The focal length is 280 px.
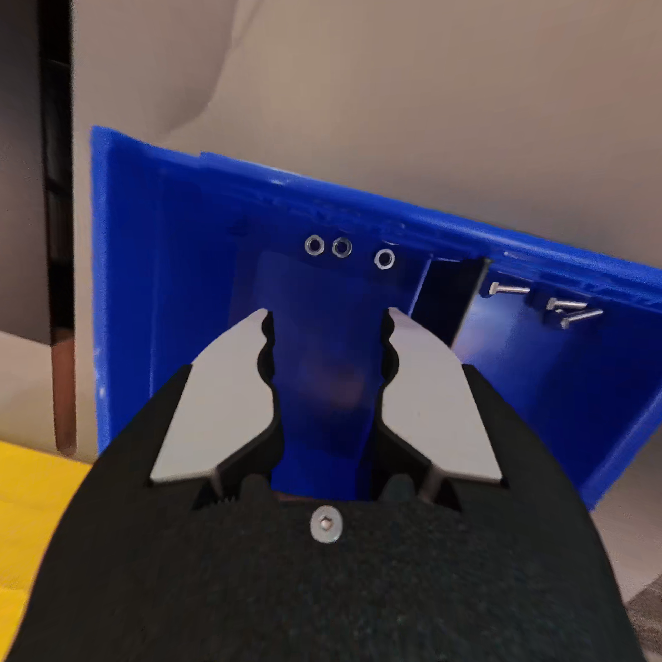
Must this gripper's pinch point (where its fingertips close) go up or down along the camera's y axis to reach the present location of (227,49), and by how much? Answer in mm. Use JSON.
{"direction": "up", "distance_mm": 155}

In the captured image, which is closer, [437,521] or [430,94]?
[437,521]

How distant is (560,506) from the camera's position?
55 millimetres

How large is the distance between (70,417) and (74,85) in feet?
0.876

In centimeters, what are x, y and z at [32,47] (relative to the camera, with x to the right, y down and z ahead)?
(-18.1, -17.2, 16.8)

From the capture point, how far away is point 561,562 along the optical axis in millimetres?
48

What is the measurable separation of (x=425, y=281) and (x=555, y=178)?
9.9 centimetres

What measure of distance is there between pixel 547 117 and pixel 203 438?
0.776 ft

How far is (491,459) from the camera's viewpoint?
64mm

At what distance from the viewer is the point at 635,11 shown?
0.472 ft

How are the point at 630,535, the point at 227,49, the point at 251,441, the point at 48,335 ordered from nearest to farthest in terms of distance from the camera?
the point at 251,441, the point at 227,49, the point at 48,335, the point at 630,535

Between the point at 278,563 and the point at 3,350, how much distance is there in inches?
13.41

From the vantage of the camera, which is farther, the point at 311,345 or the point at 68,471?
the point at 68,471

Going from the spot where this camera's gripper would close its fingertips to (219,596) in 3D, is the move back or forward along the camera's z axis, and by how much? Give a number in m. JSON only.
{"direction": "back", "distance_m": 0.102}

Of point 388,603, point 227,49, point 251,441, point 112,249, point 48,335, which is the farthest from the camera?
point 48,335

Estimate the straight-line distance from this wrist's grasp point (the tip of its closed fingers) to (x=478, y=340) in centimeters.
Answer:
12.7

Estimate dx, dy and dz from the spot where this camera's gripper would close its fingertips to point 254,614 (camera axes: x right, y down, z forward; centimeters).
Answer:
(-1.0, 5.0, -10.4)

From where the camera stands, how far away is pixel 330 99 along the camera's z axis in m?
0.166

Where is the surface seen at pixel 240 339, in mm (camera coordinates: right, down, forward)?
(-34, 3, 103)

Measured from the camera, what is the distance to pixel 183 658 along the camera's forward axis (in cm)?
3.6

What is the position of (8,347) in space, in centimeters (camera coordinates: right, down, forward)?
(-28.0, 1.5, 24.1)

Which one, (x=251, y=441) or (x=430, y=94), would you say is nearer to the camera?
(x=251, y=441)

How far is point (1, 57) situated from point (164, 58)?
0.340 feet

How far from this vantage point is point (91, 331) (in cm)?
23.0

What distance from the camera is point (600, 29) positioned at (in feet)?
0.483

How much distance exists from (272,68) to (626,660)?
24.8cm

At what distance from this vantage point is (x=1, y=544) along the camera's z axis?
19.5cm
